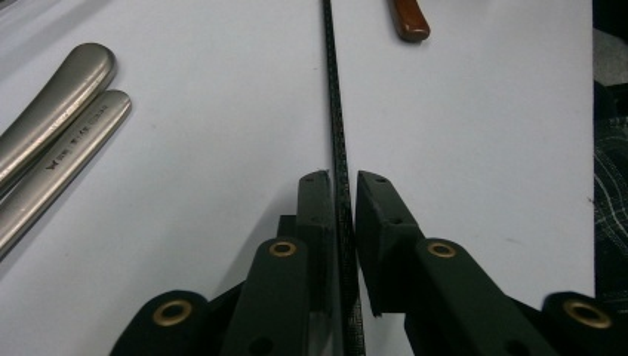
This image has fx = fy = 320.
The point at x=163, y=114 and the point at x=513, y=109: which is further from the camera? the point at x=513, y=109
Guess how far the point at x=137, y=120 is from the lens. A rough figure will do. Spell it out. twelve centimetres
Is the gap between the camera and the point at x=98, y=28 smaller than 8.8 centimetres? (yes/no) no
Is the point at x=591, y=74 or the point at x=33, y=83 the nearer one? the point at x=33, y=83
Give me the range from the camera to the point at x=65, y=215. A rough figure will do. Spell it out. ten centimetres
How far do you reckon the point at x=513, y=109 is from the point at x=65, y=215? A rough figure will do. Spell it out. nineteen centimetres
